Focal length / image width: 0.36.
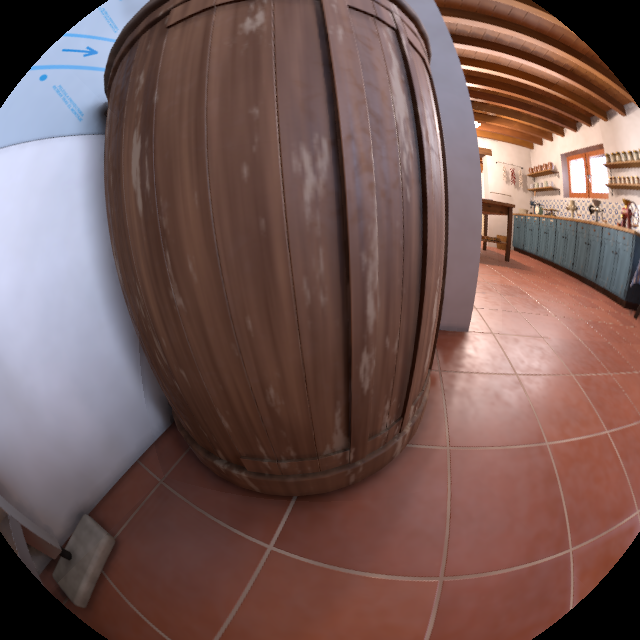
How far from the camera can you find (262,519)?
336mm

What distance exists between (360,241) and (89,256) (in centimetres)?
56.9

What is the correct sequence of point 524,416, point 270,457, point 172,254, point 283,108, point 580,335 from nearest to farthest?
point 283,108 < point 172,254 < point 270,457 < point 524,416 < point 580,335

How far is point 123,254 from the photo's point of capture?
0.230 meters

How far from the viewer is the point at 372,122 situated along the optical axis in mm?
180

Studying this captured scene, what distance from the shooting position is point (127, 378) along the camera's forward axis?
438 mm

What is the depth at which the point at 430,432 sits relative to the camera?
1.658 feet

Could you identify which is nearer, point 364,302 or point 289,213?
point 289,213

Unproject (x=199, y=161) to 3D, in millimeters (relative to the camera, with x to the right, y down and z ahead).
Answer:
(-115, -151, 163)

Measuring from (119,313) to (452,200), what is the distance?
3.835 feet

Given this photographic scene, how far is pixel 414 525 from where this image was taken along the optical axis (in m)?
0.296

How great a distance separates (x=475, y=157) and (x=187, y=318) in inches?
42.63

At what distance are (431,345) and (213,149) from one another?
478 millimetres

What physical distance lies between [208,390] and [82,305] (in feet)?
1.297

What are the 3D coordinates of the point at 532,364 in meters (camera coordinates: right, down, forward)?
(0.861, 0.180, 0.644)

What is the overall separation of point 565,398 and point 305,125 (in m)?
1.024

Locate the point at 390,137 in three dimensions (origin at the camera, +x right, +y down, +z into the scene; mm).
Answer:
(79, -205, 195)

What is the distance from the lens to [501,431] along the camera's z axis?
442 mm

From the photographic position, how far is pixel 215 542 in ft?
0.892

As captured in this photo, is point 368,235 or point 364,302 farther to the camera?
point 364,302

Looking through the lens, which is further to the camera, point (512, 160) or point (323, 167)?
point (512, 160)

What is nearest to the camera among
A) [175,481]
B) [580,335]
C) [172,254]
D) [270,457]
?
[172,254]

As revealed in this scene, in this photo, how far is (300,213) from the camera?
0.653ft
